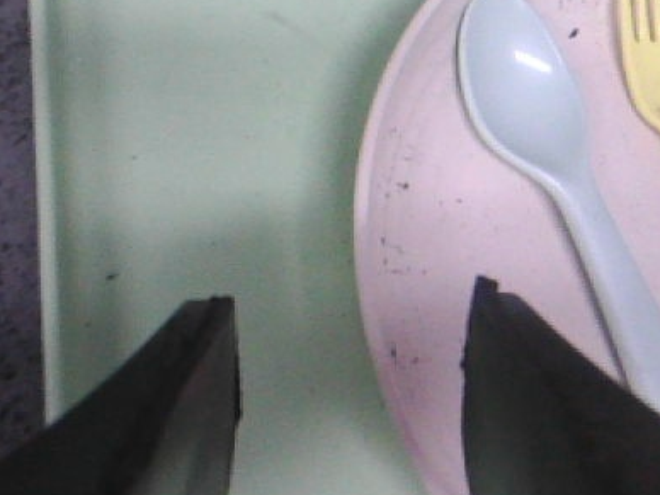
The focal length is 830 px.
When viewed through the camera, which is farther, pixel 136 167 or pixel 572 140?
pixel 572 140

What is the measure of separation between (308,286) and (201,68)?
59mm

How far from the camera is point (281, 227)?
0.662 ft

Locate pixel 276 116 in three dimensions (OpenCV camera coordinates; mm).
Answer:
(-13, -32, 205)

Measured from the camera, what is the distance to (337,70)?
0.696 feet

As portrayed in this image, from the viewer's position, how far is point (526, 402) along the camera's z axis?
97 millimetres

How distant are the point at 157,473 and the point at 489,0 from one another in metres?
0.17

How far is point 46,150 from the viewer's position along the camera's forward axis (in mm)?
176

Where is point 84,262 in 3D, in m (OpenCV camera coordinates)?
(-0.053, 0.003, 0.184)

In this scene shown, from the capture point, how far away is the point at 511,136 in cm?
21.4

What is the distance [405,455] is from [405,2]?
4.59 inches

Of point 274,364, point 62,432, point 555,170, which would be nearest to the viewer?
point 62,432

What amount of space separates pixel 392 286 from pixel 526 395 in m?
0.11

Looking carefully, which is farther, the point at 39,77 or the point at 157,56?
the point at 157,56

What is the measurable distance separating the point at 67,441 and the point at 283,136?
0.433 feet

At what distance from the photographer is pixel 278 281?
0.20 m

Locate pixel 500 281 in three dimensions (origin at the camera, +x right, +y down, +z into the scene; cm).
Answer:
(4.4, 0.9, 21.4)

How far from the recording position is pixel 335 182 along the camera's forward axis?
20.8cm

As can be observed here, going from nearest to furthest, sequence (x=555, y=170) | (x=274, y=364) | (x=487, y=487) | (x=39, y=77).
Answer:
(x=487, y=487)
(x=39, y=77)
(x=274, y=364)
(x=555, y=170)

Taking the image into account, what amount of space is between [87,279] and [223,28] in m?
0.07

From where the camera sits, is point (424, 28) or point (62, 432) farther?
point (424, 28)

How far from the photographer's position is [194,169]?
19.7 cm

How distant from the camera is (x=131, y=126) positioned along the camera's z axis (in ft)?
0.64
